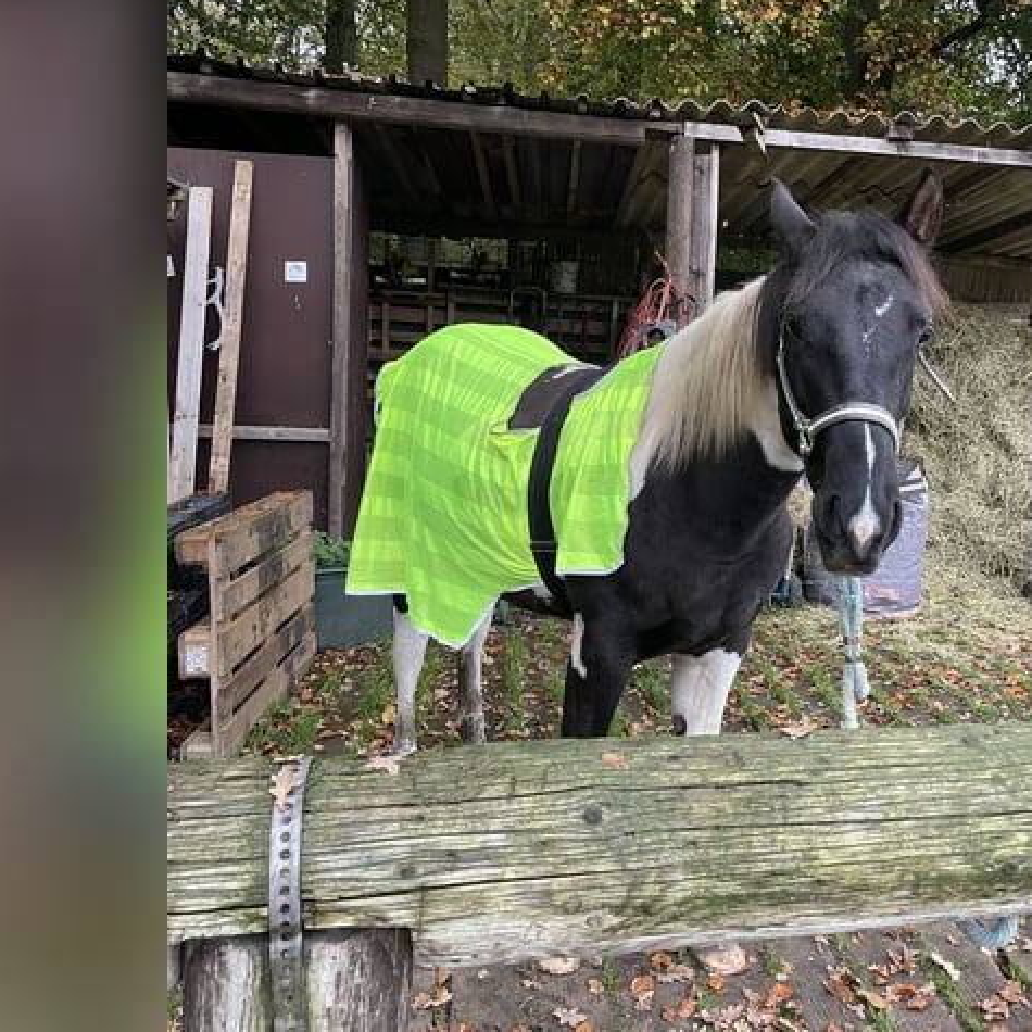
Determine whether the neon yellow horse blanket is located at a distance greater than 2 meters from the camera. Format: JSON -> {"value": true}
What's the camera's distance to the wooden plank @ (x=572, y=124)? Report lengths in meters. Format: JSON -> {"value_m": 4.40}
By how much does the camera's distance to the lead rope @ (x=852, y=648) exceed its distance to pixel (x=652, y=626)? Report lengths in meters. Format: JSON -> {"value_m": 0.79}
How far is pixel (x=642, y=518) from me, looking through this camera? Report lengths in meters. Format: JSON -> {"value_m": 2.18}
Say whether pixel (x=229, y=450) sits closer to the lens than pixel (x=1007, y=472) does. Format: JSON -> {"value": true}
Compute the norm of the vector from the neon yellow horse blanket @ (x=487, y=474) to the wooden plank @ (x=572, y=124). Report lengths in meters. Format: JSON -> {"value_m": 2.26}
